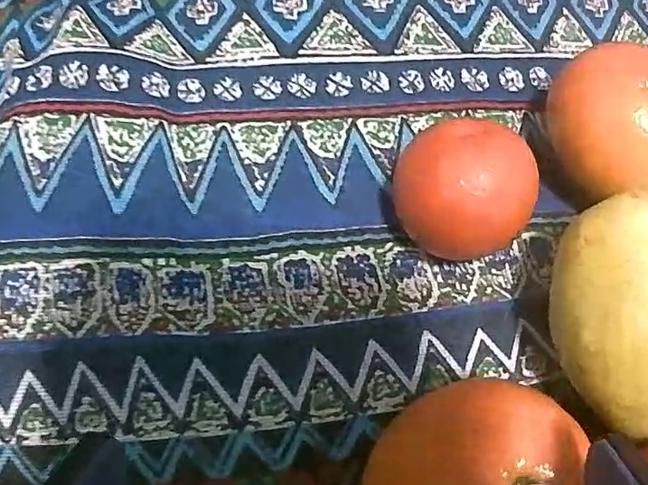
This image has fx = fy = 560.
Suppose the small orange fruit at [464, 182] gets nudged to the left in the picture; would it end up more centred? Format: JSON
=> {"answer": "yes"}
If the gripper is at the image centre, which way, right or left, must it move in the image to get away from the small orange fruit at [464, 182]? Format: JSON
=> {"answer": "left"}
